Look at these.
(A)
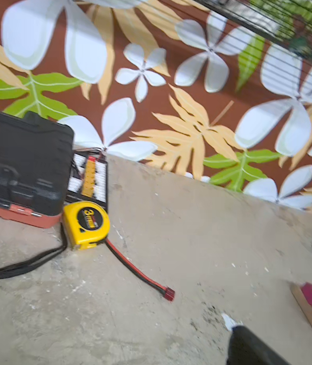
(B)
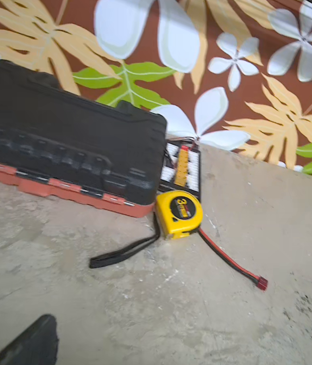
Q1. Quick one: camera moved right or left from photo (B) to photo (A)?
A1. right

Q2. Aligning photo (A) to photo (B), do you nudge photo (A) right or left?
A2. right

